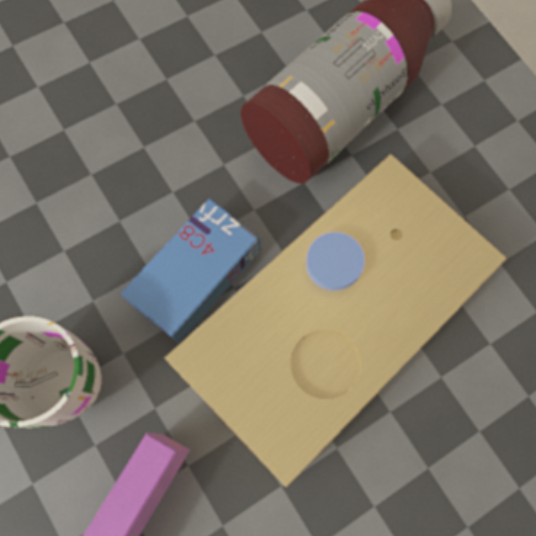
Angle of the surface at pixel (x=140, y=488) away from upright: 89 degrees
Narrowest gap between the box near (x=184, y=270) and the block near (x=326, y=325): 0.3 inches
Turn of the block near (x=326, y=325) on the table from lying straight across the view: 44 degrees
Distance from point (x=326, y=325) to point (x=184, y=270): 3.1 inches
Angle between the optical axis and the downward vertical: 20 degrees
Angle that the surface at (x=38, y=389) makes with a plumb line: 89 degrees
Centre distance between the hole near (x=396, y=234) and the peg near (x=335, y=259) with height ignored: 1.4 inches
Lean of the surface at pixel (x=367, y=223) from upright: 90 degrees
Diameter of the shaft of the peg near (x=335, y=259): 1.1 inches
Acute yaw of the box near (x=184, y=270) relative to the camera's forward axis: 43 degrees
